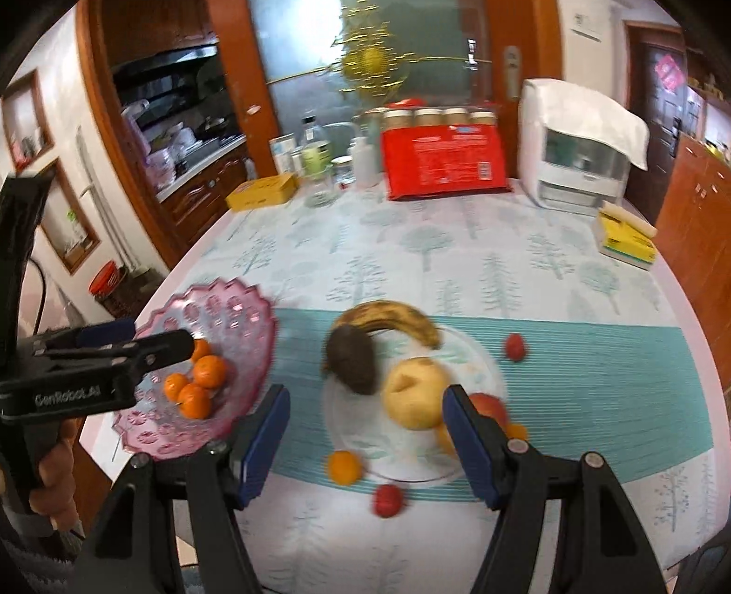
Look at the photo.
<question>For my depth test, please say which of pixel (148,362) and pixel (421,71) is the farther object. Tell me briefly.</question>
<answer>My answer is pixel (421,71).</answer>
<question>From the camera's point of view, which is nearer: pixel (517,320) or pixel (466,288)? Tell me briefly.</question>
<answer>Pixel (517,320), it seems.</answer>
<question>Distance of pixel (248,317) relative to pixel (487,332)? Give it in millimeters. Tell me briefly.</question>
<answer>Best guess: 314 mm.</answer>
<question>What depth would a depth sensor at the camera report for pixel (473,472)? Give it in millimeters. Tell me briefly.</question>
<answer>Pixel (473,472) sits about 65 mm away.</answer>
<question>Can you tell how far pixel (487,332) is from the camera? Give it in millimeters. Tell me briefly.</question>
<answer>The depth is 339 mm.</answer>
<question>Depth to pixel (248,317), please. Give it in millimeters. Tell me briefly.</question>
<answer>359 mm or so.</answer>
